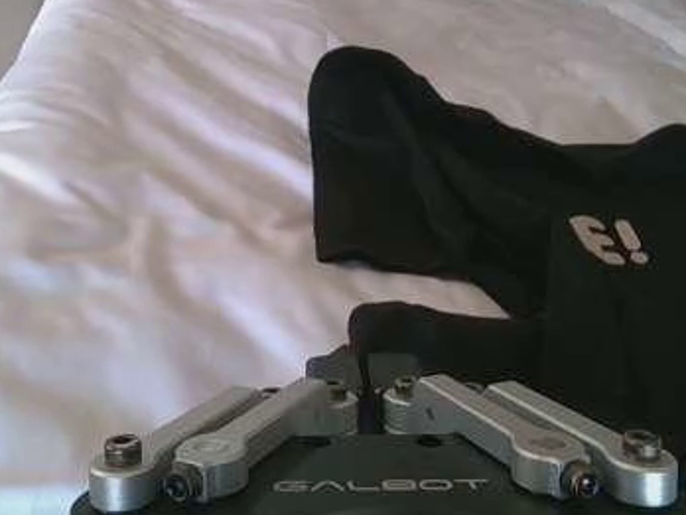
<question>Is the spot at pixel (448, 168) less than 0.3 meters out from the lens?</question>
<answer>Nope</answer>
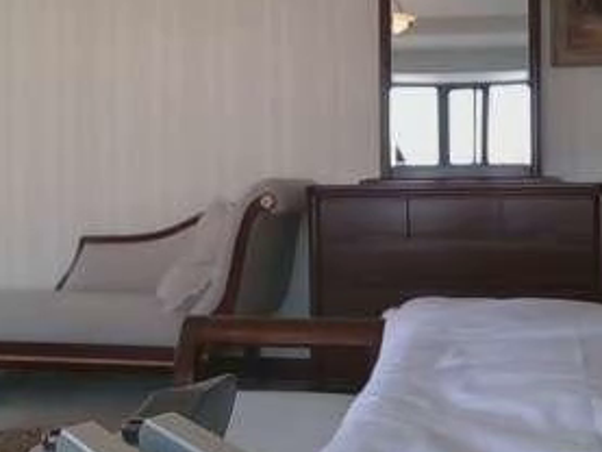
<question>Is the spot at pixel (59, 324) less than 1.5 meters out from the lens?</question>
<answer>Nope</answer>
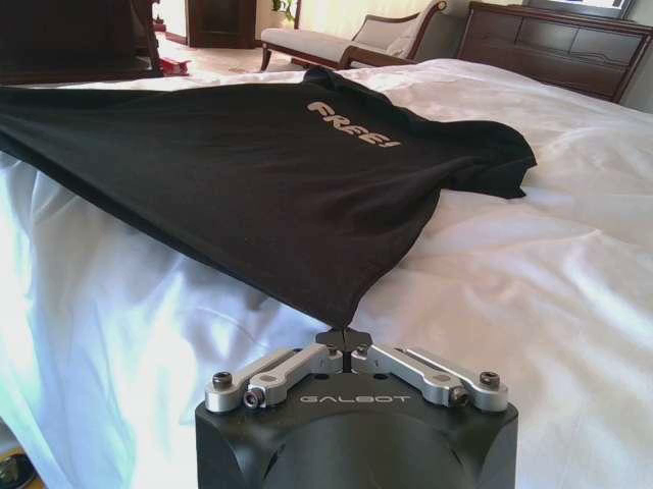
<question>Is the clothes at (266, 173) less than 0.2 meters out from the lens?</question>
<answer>Nope</answer>
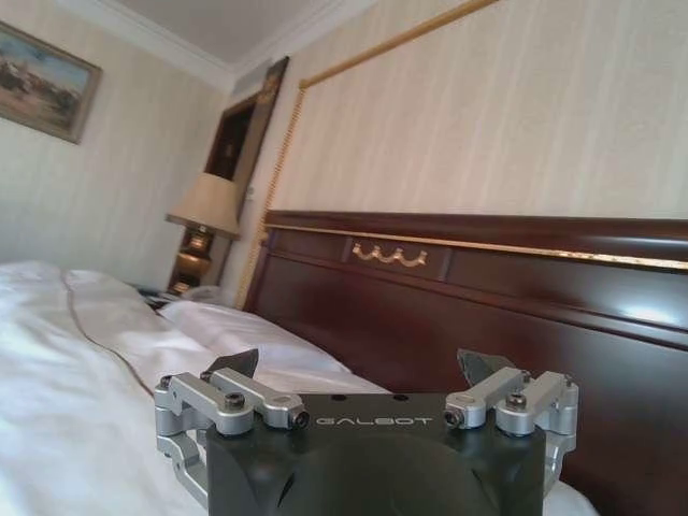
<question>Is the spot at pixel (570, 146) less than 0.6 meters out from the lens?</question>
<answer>Nope</answer>
